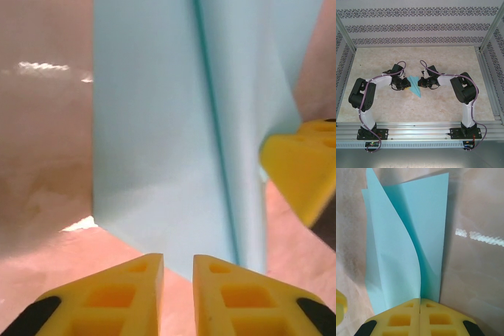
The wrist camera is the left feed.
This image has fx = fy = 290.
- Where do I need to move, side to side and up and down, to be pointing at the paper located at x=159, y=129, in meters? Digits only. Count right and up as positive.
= (-0.007, 0.036)
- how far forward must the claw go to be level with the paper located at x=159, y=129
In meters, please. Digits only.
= 0.031
